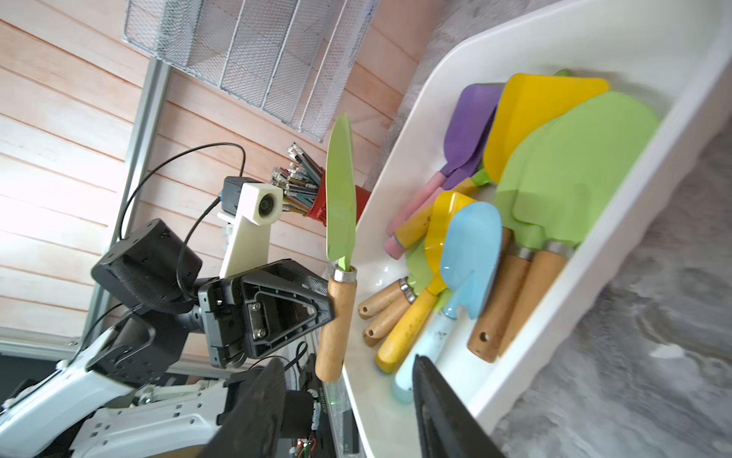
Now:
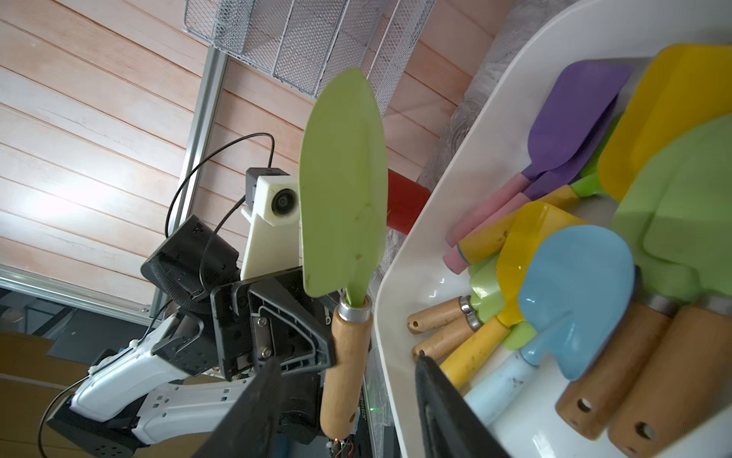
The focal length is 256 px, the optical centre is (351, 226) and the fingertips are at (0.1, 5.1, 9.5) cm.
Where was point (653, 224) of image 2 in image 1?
[518, 198]
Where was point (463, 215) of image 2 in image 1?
[398, 210]
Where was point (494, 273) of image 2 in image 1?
[423, 252]
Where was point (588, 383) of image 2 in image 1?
[485, 319]
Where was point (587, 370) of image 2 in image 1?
[483, 309]
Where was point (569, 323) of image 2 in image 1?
[472, 279]
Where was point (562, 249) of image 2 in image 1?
[463, 222]
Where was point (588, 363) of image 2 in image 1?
[481, 303]
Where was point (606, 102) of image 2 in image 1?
[489, 114]
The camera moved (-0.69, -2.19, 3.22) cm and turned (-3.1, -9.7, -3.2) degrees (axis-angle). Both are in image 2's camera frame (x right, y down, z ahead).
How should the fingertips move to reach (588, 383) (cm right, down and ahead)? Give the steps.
Match in image 1: (485, 319)
Lens distortion: small
Without the rotation = (485, 319) rotated by (3.1, 9.7, 3.2) degrees = (537, 322)
Disparity in y = 322 − 383 = -61 px
Pixels from centre = 322 − 226 = 96 px
Depth = (focal length × move down − pixels from centre × move ahead) / disparity = (256 × (-2.19) − 96 × 3.22) / (-61) = (-560.64 − 309.12) / (-61) = -869.76 / (-61) = 14.3 cm
Right of the camera ≈ 13.3 cm
Down from the camera ≈ 8.2 cm
Offset = (right, down, depth) − fingertips = (13.3, 8.2, 14.3) − (0.1, 5.1, 9.5) = (13.2, 3.1, 4.8) cm
Would closing now pinch that exact spot? no
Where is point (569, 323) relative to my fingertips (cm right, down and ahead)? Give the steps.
Match in image 1: (472, 279)
Lens distortion: small
Without the rotation = (472, 279) rotated by (3.1, 9.7, 3.2) degrees = (525, 278)
Disparity in y = 278 − 323 = -45 px
Pixels from centre = 278 − 226 = 52 px
Depth = (focal length × move down − pixels from centre × move ahead) / disparity = (256 × (-2.19) − 52 × 3.22) / (-45) = (-560.64 − 167.44) / (-45) = -728.08 / (-45) = 16.2 cm
Right of the camera ≈ 13.9 cm
Down from the camera ≈ 5.8 cm
Offset = (right, down, depth) − fingertips = (13.9, 5.8, 16.2) − (0.1, 5.1, 9.5) = (13.8, 0.7, 6.7) cm
Would closing now pinch that exact spot? no
